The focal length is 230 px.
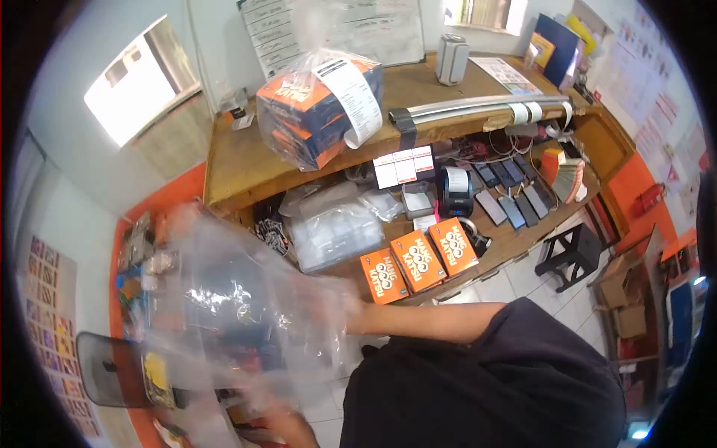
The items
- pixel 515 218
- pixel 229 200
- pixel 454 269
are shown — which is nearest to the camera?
pixel 229 200

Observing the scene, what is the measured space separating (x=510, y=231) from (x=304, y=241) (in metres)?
0.82

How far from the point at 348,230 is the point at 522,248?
2.379ft

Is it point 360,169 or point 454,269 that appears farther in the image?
point 360,169

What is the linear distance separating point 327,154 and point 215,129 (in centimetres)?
48.2

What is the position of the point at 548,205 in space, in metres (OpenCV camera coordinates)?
(0.882, -0.091, 0.831)

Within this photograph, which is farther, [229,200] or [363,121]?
[229,200]

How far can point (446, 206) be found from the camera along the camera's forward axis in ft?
2.69

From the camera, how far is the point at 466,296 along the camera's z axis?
1.52 meters

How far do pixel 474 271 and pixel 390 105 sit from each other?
618 mm

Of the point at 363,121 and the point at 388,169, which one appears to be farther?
the point at 388,169

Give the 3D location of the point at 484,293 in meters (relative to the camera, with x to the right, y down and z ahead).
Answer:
(0.892, 0.517, 1.480)

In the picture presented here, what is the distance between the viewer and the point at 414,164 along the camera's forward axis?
846mm

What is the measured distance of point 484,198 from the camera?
2.852 ft

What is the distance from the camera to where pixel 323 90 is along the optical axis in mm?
356

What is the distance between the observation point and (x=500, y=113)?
56.1cm

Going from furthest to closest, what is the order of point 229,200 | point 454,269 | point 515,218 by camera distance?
point 515,218 → point 454,269 → point 229,200

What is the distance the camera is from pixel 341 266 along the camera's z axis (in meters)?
0.81

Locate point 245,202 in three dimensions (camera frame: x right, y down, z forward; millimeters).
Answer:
(-300, -56, 524)

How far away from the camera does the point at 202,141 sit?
2.442 ft

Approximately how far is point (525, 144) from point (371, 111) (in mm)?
965

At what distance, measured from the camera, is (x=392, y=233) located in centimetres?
84.9

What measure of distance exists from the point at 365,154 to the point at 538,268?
1.68m
